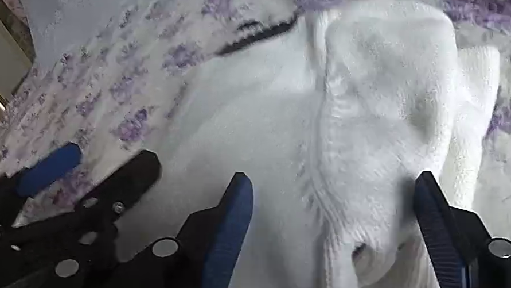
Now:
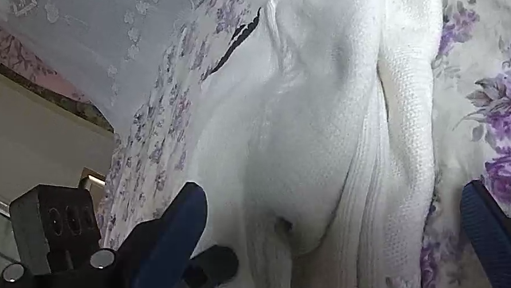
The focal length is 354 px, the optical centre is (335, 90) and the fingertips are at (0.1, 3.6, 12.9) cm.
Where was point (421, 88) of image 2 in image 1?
[477, 161]
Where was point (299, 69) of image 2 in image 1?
[352, 99]
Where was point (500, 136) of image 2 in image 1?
out of view
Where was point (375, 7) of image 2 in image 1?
[454, 76]
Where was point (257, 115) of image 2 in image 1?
[308, 133]
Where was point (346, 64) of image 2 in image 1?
[429, 120]
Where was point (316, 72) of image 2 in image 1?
[380, 111]
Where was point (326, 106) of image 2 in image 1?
[413, 154]
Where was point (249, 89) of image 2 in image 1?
[280, 94]
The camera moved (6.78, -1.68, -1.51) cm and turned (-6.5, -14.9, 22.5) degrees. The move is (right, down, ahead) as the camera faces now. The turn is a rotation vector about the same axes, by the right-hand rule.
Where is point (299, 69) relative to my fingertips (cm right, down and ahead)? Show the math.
Same point in image 1: (352, 99)
Lens distortion: small
Without the rotation = (352, 99) rotated by (6.5, 14.9, -22.5) degrees = (440, 33)
Shift in x = 440 - 299 = 141 px
Pixels from centre = 440 - 335 = 105 px
Depth = (focal length * move right - pixels from centre * move ahead) / shift = (354 * 6.78 - 105 * (-1.51)) / 141 = (2400.12 - (-158.55)) / 141 = 2558.67 / 141 = 18.1 cm
Right of the camera = (x - centre x) * depth / focal length = (299 - 335) * 18.1 / 354 = -1.8 cm
Down from the camera = (y - centre y) * depth / focal length = (69 - 90) * 18.1 / 354 = -1.1 cm
From the fingertips = (right, down, depth) - fingertips = (-1.8, -1.1, 18.1) - (0.1, 3.6, 12.9) = (-1.9, -4.7, 5.2) cm
Between the fingers? no
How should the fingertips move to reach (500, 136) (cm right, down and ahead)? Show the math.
Same point in image 1: out of view, so can't triangulate
Depth by eye: about 11.1 cm
Right of the camera: about 5.7 cm
Down from the camera: about 1.6 cm
From the fingertips = (right, down, depth) - fingertips = (5.7, 1.6, 11.1) - (0.1, 3.6, 12.9) = (5.6, -2.0, -1.8) cm
Between the fingers? no
